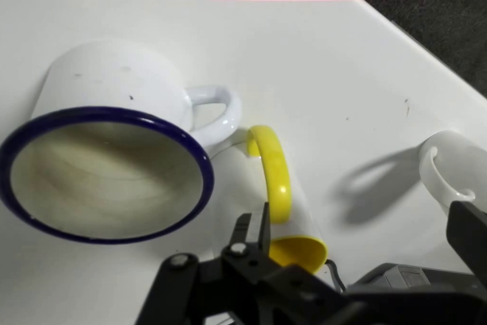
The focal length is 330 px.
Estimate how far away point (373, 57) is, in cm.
24.4
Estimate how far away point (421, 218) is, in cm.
45.7
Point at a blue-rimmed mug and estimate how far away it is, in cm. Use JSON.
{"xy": [105, 139], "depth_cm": 21.4}
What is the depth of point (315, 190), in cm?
34.0
